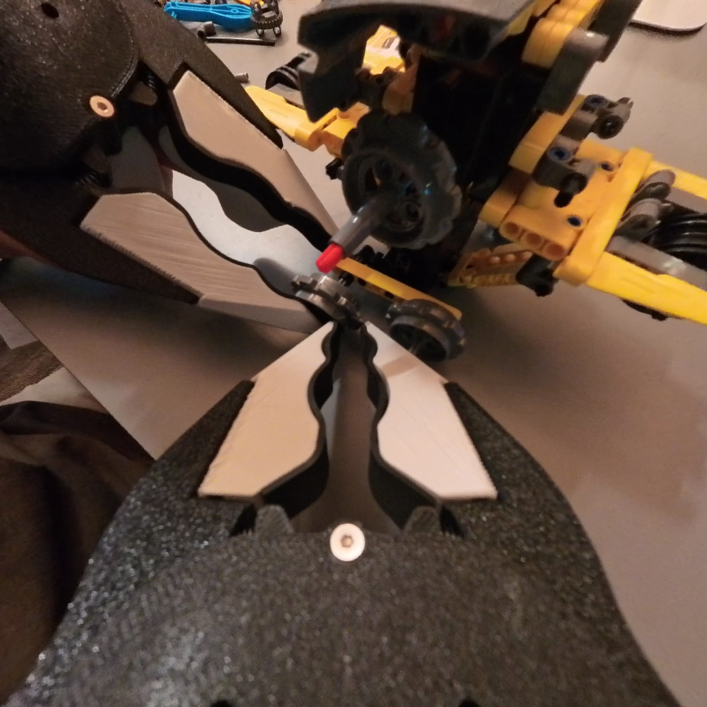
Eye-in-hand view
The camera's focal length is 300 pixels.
What is the distance between the camera and the spot at (127,701)?

37 millimeters.

Find the real distance, not the image one, between the spot at (586,337) and the spot at (549,502).

139 millimeters.

Work out how far the spot at (345,473) is from the camera's viewpoint.

141 millimeters.

The spot at (549,502) and the spot at (537,166): which of them is farther from the lens?

The spot at (537,166).

